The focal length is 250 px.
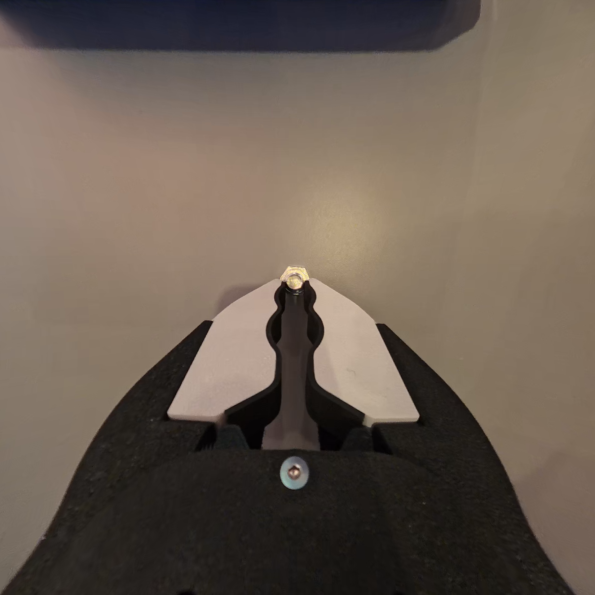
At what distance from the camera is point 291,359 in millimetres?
160

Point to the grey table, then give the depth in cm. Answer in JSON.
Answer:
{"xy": [193, 193], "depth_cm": 15.1}

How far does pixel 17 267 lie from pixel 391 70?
0.835ft

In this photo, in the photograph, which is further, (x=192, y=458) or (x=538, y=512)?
(x=538, y=512)

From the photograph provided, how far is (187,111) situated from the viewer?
0.479ft

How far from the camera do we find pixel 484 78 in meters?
0.141

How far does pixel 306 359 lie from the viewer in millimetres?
161

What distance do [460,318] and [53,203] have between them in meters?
0.260

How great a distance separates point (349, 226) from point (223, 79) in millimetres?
111

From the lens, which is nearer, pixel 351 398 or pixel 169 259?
pixel 351 398

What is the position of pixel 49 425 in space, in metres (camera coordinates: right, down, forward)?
(-0.166, 0.085, 0.167)

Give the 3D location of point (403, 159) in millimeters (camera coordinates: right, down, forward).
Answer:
(62, -81, 147)

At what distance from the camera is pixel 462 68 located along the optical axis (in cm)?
14.1

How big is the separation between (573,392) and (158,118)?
12.01 inches

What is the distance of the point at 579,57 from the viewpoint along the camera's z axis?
139 millimetres

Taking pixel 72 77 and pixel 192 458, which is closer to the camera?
pixel 192 458

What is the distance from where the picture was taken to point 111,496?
0.159 feet

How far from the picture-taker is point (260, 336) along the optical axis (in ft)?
0.290
